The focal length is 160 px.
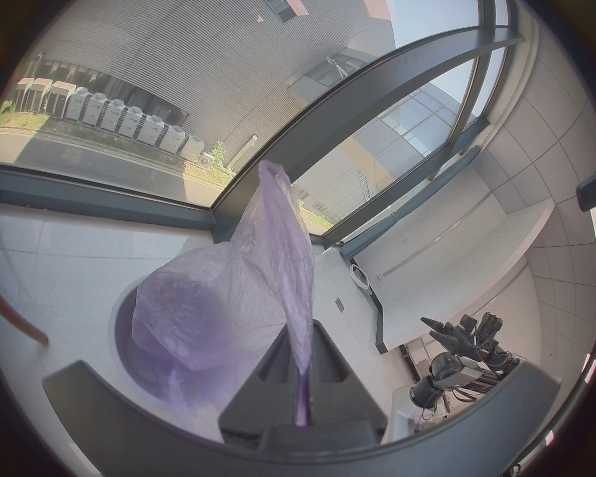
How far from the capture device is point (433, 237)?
7.404ft

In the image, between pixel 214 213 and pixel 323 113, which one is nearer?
pixel 323 113

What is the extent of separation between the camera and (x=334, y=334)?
0.983 m

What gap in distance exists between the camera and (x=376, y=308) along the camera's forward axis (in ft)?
8.492

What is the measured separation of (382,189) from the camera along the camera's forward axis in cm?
166.4

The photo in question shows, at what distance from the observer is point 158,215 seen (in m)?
0.443

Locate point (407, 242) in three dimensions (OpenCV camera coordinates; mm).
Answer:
(1885, 55, 2480)

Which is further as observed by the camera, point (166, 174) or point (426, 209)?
point (426, 209)

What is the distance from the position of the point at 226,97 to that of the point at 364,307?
234.3cm

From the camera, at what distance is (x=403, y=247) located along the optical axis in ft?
8.218

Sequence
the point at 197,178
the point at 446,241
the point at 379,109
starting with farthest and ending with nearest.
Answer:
1. the point at 446,241
2. the point at 197,178
3. the point at 379,109

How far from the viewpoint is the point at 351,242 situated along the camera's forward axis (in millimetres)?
2451

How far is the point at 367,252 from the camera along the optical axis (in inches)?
110.13

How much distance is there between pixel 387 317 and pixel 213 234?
2537 mm

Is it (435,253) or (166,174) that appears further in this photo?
(435,253)

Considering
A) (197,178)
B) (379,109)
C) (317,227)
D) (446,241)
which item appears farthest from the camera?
(446,241)

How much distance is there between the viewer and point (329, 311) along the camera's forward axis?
1121 millimetres

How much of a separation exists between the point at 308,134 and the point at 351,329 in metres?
1.418

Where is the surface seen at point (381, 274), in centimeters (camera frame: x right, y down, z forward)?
(146.8, 62.3, 264.4)

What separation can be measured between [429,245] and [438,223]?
416 millimetres

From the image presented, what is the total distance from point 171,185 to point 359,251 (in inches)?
96.81

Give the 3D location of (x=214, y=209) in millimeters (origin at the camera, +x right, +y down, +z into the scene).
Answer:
(-367, -131, 657)

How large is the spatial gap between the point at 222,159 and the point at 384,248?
9.306 ft
